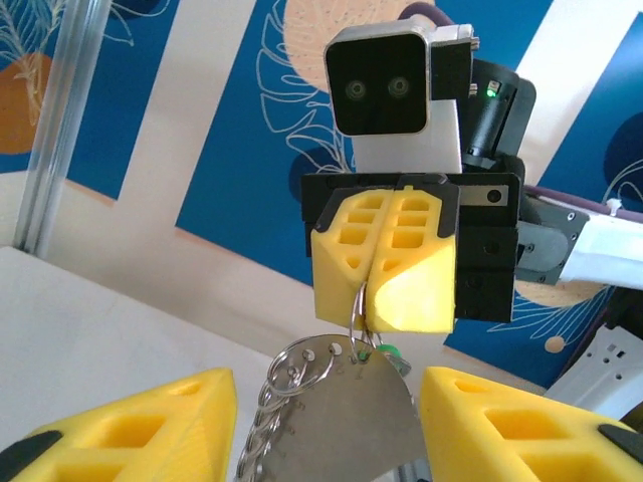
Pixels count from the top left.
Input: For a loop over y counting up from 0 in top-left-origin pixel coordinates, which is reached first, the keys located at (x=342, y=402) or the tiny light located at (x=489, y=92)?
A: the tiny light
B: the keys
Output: A
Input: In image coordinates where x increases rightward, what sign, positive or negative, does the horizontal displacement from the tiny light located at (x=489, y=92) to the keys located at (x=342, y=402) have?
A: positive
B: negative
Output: B
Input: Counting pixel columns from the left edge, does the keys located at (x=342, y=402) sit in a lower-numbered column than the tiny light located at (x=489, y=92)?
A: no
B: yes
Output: B
